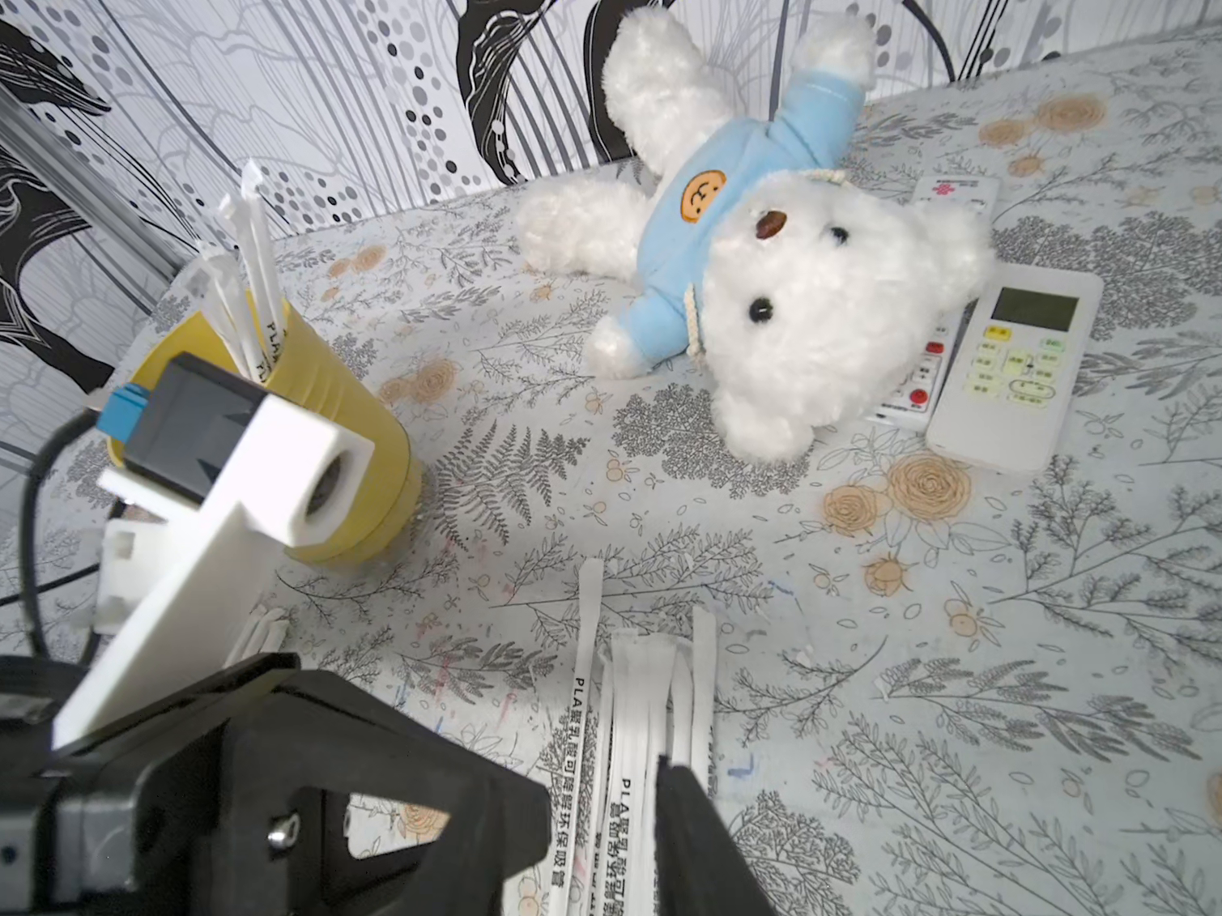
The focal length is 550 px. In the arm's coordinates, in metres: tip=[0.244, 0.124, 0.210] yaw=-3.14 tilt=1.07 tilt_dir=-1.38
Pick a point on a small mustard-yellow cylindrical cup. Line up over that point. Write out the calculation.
Small mustard-yellow cylindrical cup: at (309, 379)
Going straight down, the gripper lands at: (718, 843)
Error right in the picture ≈ -0.168 m
Error up in the picture ≈ 0.187 m
Picture right, in the arm's axes = (cos(yaw), sin(yaw)) = (cos(-3.14), sin(-3.14)) = (-1.000, -0.002)
Picture up, in the arm's axes = (-sin(yaw), cos(yaw)) = (0.002, -1.000)
Move = error right × picture right + error up × picture up = -0.168 × (-1.000, -0.002) + 0.187 × (0.002, -1.000) = (0.168, -0.187) m
Goal = tip + move = (0.244, 0.124) + (0.168, -0.187) = (0.412, -0.063) m
Length of the move = √(0.168² + (-0.187)²) = 0.251 m
Lined up before the move (within 0.02 m)? 0.251 ≥ 0.02, so no
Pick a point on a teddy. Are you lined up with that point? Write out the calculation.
Teddy: at (801, 281)
Going straight down, the gripper lands at: (718, 843)
Error right in the picture ≈ 0.078 m
Error up in the picture ≈ 0.213 m
Picture right, in the arm's axes = (cos(yaw), sin(yaw)) = (cos(-3.14), sin(-3.14)) = (-1.000, -0.002)
Picture up, in the arm's axes = (-sin(yaw), cos(yaw)) = (0.002, -1.000)
Move = error right × picture right + error up × picture up = 0.078 × (-1.000, -0.002) + 0.213 × (0.002, -1.000) = (-0.078, -0.213) m
Goal = tip + move = (0.244, 0.124) + (-0.078, -0.213) = (0.166, -0.089) m
Length of the move = √((-0.078)² + (-0.213)²) = 0.227 m
Lined up (within 0.02 m)? 0.227 ≥ 0.02, so no
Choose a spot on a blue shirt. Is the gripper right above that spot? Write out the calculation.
Blue shirt: at (752, 150)
Going straight down, the gripper lands at: (718, 843)
Error right in the picture ≈ 0.071 m
Error up in the picture ≈ 0.305 m
Picture right, in the arm's axes = (cos(yaw), sin(yaw)) = (cos(-3.14), sin(-3.14)) = (-1.000, -0.002)
Picture up, in the arm's axes = (-sin(yaw), cos(yaw)) = (0.002, -1.000)
Move = error right × picture right + error up × picture up = 0.071 × (-1.000, -0.002) + 0.305 × (0.002, -1.000) = (-0.070, -0.305) m
Goal = tip + move = (0.244, 0.124) + (-0.070, -0.305) = (0.174, -0.181) m
Length of the move = √((-0.070)² + (-0.305)²) = 0.313 m
Lined up (within 0.02 m)? 0.313 ≥ 0.02, so no
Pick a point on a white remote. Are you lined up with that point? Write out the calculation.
White remote: at (995, 427)
Going straight down, the gripper lands at: (718, 843)
Error right in the picture ≈ 0.166 m
Error up in the picture ≈ 0.172 m
Picture right, in the arm's axes = (cos(yaw), sin(yaw)) = (cos(-3.14), sin(-3.14)) = (-1.000, -0.002)
Picture up, in the arm's axes = (-sin(yaw), cos(yaw)) = (0.002, -1.000)
Move = error right × picture right + error up × picture up = 0.166 × (-1.000, -0.002) + 0.172 × (0.002, -1.000) = (-0.166, -0.172) m
Goal = tip + move = (0.244, 0.124) + (-0.166, -0.172) = (0.078, -0.048) m
Length of the move = √((-0.166)² + (-0.172)²) = 0.239 m
Lined up (within 0.02 m)? 0.239 ≥ 0.02, so no
